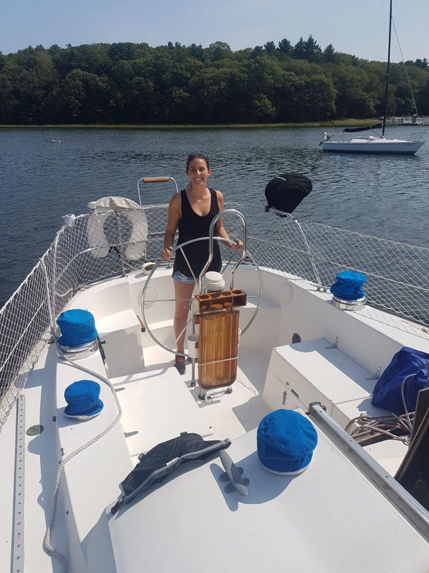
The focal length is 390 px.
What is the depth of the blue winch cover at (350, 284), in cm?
255.1
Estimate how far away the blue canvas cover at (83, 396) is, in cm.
161.1
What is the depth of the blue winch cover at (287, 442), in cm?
108.6
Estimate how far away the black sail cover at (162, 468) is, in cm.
113.0
